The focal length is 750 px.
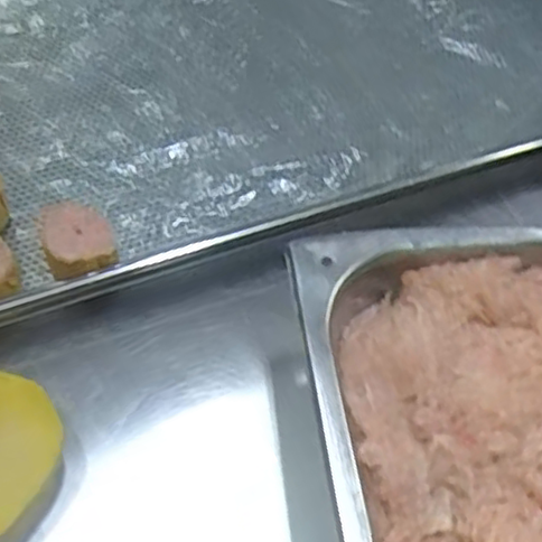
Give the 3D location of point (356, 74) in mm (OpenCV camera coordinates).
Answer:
(61, -139, 523)

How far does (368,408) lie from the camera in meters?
0.33

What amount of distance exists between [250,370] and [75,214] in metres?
0.12

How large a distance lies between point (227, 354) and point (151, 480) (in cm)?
7.4

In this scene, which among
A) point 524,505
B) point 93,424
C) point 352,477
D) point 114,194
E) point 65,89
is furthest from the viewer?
point 65,89

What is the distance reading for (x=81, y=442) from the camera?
0.37m

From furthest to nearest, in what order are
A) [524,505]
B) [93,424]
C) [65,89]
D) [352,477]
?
[65,89] → [93,424] → [524,505] → [352,477]

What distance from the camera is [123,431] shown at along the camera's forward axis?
378 mm

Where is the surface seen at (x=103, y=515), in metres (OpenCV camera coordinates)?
(-0.083, 0.121, 0.378)

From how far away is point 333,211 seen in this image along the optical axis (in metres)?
0.43

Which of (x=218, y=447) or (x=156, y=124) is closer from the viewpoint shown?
(x=218, y=447)

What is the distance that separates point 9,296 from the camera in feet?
1.23

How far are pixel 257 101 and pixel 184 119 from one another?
2.03 inches

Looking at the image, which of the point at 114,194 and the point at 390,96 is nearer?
the point at 114,194

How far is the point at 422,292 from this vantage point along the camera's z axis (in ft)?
1.16

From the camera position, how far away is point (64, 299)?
382 millimetres

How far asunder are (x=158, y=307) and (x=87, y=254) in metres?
0.05

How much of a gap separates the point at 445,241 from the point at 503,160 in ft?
0.40

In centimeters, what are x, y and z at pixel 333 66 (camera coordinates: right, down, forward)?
(4.5, -14.6, 53.0)

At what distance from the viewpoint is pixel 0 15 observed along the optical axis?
0.52 m

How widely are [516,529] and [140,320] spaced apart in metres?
0.21

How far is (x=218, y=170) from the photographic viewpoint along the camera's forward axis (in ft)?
1.47

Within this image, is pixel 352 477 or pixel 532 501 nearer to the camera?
pixel 352 477
